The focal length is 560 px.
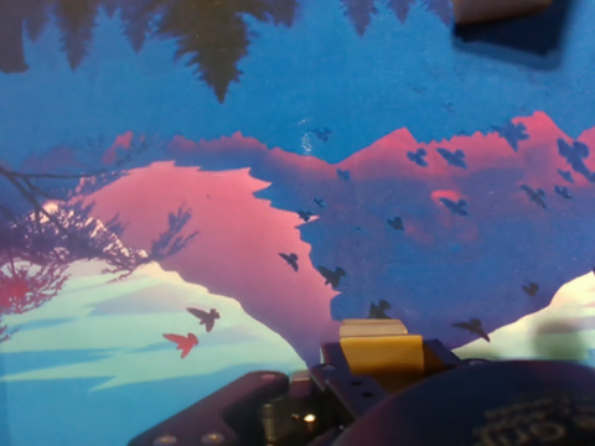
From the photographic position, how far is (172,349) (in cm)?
32.9

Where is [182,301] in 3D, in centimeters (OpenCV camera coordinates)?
(-6.8, 4.6, 32.9)

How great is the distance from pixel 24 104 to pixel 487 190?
27.8 cm

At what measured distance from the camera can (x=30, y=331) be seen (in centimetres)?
33.3

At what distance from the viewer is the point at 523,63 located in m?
0.321

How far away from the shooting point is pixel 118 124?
333 millimetres

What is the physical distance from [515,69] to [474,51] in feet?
0.083

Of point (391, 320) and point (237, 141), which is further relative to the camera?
point (237, 141)

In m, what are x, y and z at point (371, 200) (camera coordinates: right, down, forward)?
(0.043, -0.013, 0.324)

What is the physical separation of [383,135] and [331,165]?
3.4cm

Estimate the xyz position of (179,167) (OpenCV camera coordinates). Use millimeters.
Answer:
(-70, -33, 331)

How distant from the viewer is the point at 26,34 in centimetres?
33.6

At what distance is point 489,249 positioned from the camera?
321mm

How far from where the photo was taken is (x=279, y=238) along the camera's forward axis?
32.7cm

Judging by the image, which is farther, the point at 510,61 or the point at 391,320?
the point at 510,61

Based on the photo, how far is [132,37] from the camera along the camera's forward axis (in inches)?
13.12

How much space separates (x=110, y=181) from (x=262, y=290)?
0.111 meters

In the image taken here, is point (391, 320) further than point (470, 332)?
No

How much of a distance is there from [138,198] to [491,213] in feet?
0.673

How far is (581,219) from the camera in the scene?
0.319 metres

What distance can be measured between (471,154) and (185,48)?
0.178 m
